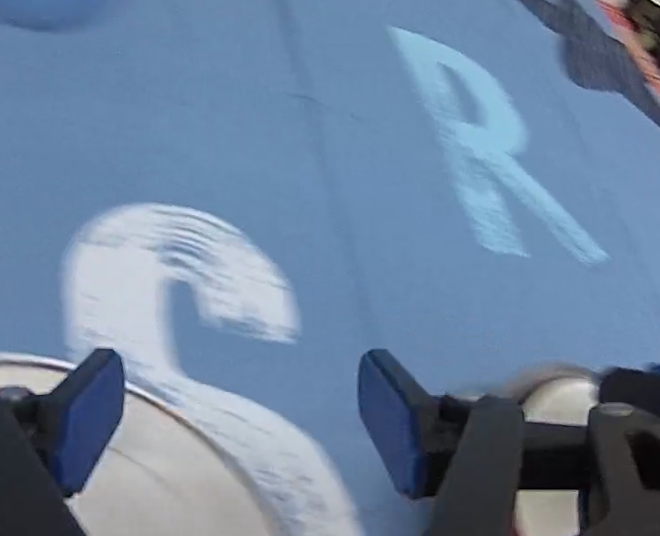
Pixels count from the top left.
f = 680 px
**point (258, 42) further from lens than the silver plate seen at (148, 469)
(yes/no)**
yes

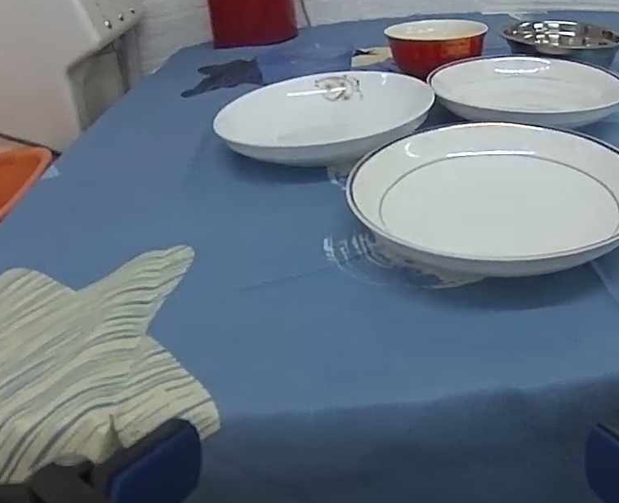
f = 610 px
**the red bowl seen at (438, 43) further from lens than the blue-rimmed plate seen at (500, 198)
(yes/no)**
yes

